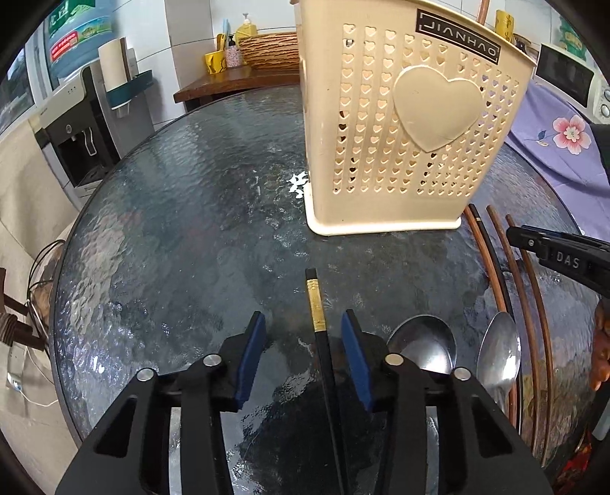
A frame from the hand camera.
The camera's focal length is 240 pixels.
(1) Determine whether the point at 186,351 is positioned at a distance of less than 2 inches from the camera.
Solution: No.
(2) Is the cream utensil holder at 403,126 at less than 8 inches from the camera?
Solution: Yes.
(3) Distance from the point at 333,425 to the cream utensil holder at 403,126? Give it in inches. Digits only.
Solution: 6
